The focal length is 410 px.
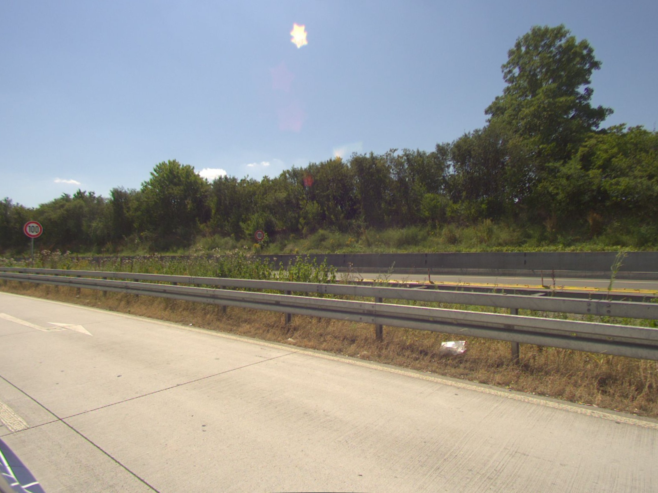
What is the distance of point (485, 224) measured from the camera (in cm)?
2122

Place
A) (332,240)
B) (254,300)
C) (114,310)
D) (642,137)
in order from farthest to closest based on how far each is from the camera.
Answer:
(332,240), (642,137), (114,310), (254,300)

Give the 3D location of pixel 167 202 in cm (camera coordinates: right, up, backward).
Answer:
(-1613, 426, -4066)

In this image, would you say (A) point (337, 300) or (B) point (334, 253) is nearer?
(A) point (337, 300)

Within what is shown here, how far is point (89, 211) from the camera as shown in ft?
160

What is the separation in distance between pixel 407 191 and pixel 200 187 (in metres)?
23.5

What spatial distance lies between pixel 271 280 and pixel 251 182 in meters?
29.8

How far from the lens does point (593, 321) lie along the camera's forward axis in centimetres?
581

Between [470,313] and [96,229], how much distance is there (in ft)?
158

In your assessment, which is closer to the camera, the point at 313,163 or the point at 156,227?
the point at 313,163

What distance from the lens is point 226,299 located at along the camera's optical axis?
840 centimetres

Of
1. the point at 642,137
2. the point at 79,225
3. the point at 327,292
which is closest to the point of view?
the point at 327,292

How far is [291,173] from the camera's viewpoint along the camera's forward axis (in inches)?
1300

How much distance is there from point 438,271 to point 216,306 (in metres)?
14.5

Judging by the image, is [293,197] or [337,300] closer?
[337,300]

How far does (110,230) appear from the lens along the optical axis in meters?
46.7

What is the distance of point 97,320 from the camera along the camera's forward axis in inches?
358

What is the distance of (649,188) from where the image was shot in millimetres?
17121

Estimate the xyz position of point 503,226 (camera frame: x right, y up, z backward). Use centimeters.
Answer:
(899, 97, -2125)

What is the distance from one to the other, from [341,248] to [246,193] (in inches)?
592

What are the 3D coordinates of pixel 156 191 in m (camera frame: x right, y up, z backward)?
(-18.20, 5.65, -42.87)

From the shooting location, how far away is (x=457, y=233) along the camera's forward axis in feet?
74.1

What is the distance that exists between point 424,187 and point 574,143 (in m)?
8.70
